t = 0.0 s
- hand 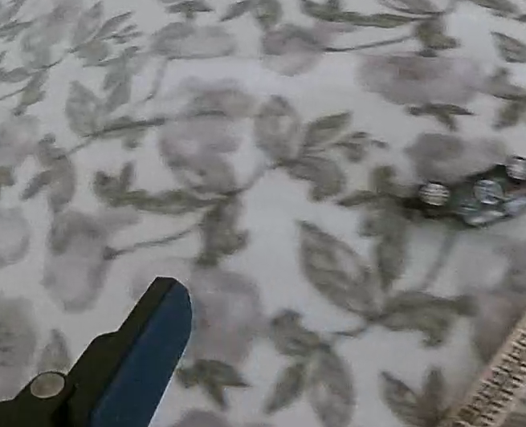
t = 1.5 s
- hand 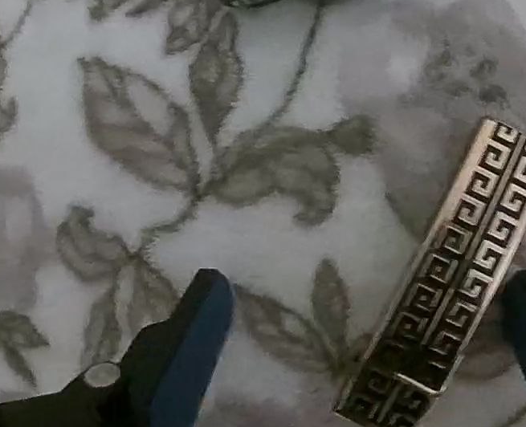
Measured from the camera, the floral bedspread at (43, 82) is 15.2 centimetres away.
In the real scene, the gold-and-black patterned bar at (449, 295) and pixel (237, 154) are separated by 6.6 centimetres, point to point.
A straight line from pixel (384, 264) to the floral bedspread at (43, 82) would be 12.3 centimetres long.
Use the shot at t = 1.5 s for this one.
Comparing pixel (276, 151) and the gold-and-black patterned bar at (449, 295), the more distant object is pixel (276, 151).
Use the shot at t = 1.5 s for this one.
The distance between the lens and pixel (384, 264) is 12.2 centimetres.
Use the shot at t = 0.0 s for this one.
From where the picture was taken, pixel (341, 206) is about 25.9 centimetres away.
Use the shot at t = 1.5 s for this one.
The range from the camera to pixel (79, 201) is 14.3 centimetres.
